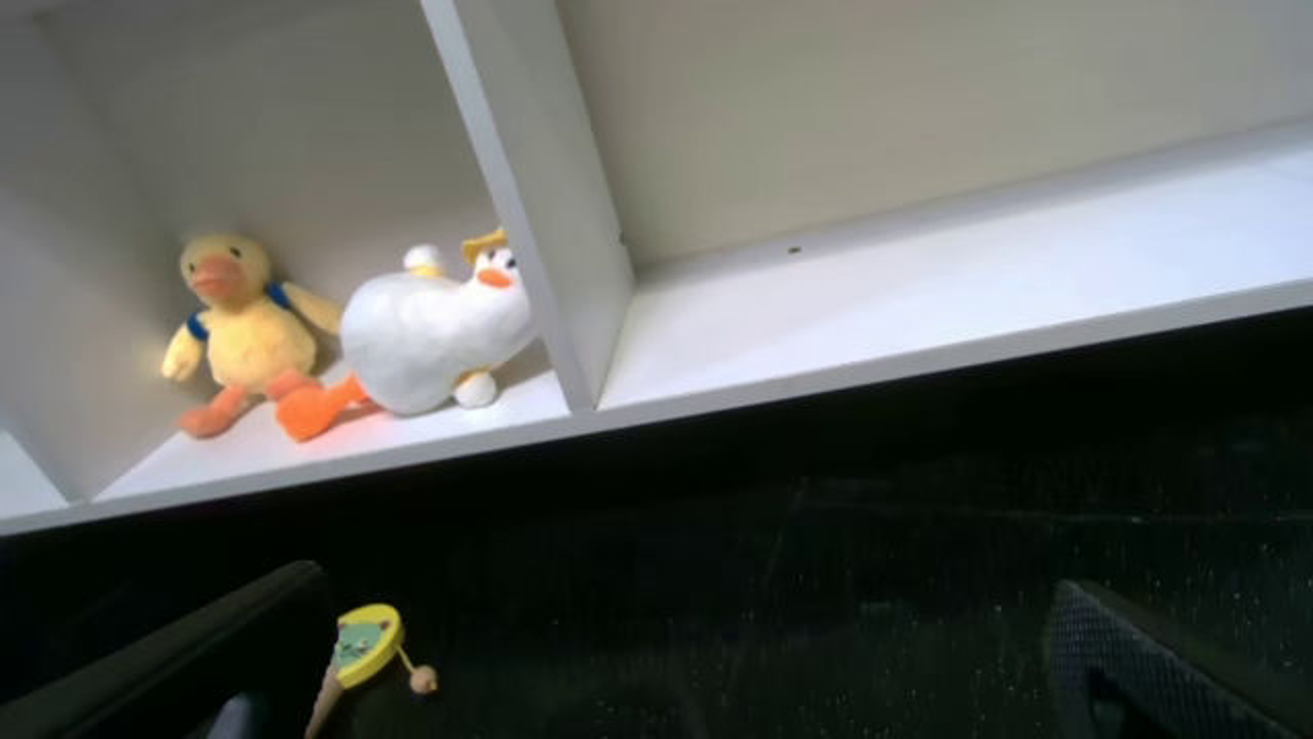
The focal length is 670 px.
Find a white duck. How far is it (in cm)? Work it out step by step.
Position in the image: (435, 329)
Opposite edges: (387, 275), (413, 412)
Span in the image = √((413 − 387)² + (412 − 275)²) = 139 px
Physical span ≈ 7.4 cm
Depth = focal length × physical span ÷ span in the image = 670 × 7.4 ÷ 139 = 35.7 cm
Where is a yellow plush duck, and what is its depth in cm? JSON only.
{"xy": [257, 337], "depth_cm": 43.3}
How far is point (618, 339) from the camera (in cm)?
39.0
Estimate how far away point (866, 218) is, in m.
0.47
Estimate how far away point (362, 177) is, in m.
0.44
